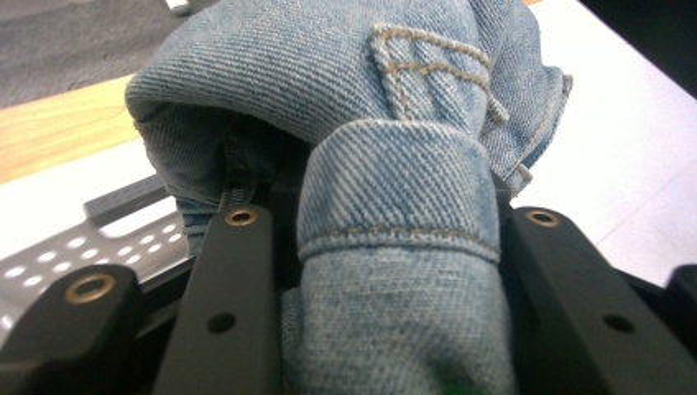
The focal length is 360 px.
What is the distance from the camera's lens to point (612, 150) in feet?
1.36

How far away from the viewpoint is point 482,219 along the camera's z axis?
2.63 inches

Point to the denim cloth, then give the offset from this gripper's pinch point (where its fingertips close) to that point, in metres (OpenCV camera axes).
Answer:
[329, 74], offset (-0.008, -0.018, -0.041)

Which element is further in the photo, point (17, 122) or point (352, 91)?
point (17, 122)

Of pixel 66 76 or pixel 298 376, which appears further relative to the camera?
pixel 66 76

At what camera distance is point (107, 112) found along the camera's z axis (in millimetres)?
351

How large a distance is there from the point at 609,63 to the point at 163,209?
0.59 metres

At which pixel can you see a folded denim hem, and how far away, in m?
(398, 247), 0.062 m

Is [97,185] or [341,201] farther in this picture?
[97,185]

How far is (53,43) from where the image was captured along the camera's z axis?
1.14m

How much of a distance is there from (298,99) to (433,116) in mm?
26

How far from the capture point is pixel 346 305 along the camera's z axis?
6.1 centimetres

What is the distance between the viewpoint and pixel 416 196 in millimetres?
64

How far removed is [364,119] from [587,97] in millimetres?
502

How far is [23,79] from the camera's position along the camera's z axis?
1.06m

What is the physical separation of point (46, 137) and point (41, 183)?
64mm

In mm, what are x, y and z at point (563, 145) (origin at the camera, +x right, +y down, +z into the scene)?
(244, -59, 404)

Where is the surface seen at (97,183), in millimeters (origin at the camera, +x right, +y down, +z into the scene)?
(-213, -12, 301)

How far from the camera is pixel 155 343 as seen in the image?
0.217 ft
